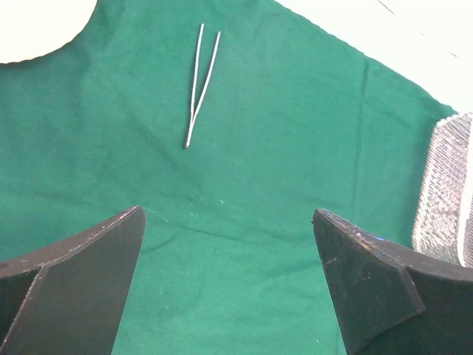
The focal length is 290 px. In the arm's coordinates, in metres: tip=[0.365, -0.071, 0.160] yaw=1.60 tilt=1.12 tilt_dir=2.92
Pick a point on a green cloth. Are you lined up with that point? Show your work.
Green cloth: pixel (281, 148)
Spot straight below the gripper: (163, 223)
Gap right in the image: about 0.131 m
Gap up in the image: about 0.089 m
Image right, in the arm's axes = (cos(yaw), sin(yaw)) = (cos(1.60), sin(1.60)) = (-0.029, 1.000)
Image up, in the arm's axes = (-sin(yaw), cos(yaw)) = (-1.000, -0.029)
Move = gap right * image right + gap up * image up = 0.131 * (-0.029, 1.000) + 0.089 * (-1.000, -0.029) = (-0.093, 0.128) m
New position = tip + move = (0.365, -0.071) + (-0.093, 0.128) = (0.272, 0.057) m
Length of the move = sqrt((-0.093)^2 + 0.128^2) = 0.158 m
Lined up (within 0.02 m)? 0.158 >= 0.02, so no
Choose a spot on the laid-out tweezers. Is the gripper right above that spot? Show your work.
Laid-out tweezers: pixel (191, 133)
Spot straight below the gripper: (163, 223)
Gap right in the image: about 0.022 m
Gap up in the image: about 0.089 m
Image right, in the arm's axes = (cos(yaw), sin(yaw)) = (cos(1.60), sin(1.60)) = (-0.029, 1.000)
Image up, in the arm's axes = (-sin(yaw), cos(yaw)) = (-1.000, -0.029)
Move = gap right * image right + gap up * image up = 0.022 * (-0.029, 1.000) + 0.089 * (-1.000, -0.029) = (-0.090, 0.019) m
New position = tip + move = (0.365, -0.071) + (-0.090, 0.019) = (0.275, -0.052) m
Length of the move = sqrt((-0.090)^2 + 0.019^2) = 0.092 m
Lined up (within 0.02 m)? 0.092 >= 0.02, so no
